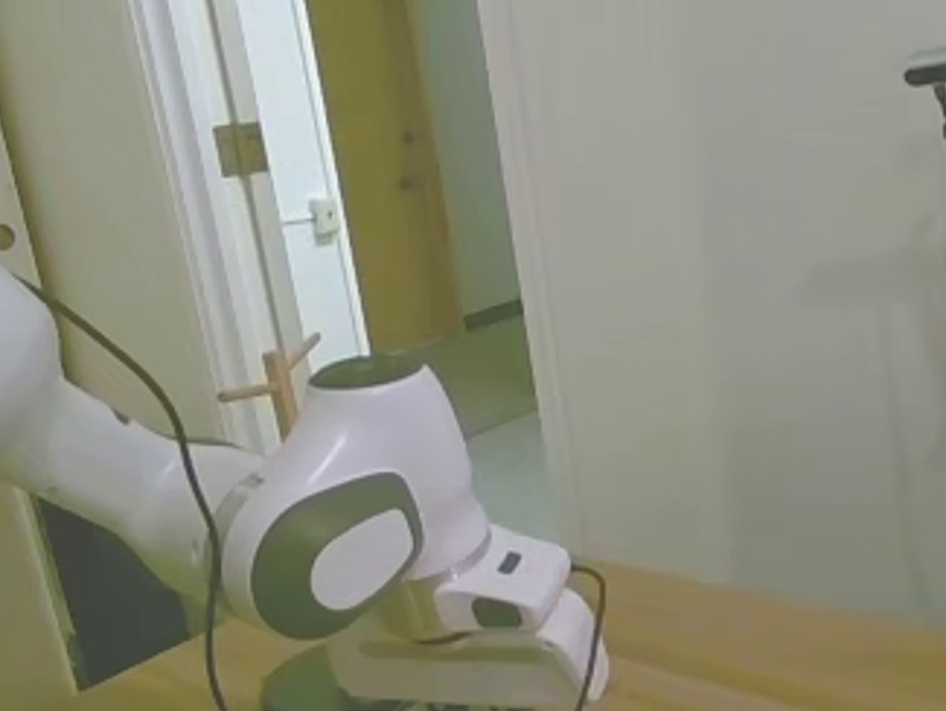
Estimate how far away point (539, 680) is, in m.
0.75
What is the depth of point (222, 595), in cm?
64.0
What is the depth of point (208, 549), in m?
0.64
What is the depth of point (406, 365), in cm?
68.7
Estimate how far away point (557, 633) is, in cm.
71.6
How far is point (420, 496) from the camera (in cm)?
68.2
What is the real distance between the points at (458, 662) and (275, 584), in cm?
18.8
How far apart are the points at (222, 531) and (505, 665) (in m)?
0.21
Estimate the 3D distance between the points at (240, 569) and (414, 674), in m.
0.20
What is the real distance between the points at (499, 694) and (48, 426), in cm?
33.2
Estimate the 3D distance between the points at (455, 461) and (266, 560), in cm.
13.4
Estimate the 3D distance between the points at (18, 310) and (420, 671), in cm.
38.5
